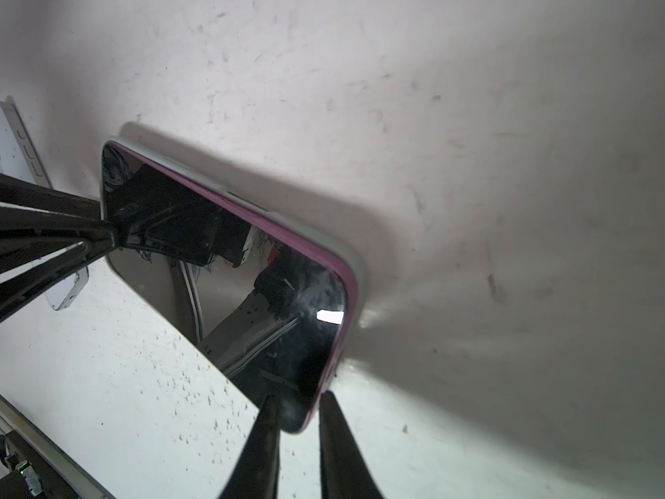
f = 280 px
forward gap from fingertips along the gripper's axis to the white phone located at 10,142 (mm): 157
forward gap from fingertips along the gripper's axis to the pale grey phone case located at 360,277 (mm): 20
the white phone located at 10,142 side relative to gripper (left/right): left
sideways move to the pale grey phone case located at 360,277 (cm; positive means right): 2
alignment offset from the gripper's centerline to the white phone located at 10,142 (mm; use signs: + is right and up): -211, 58
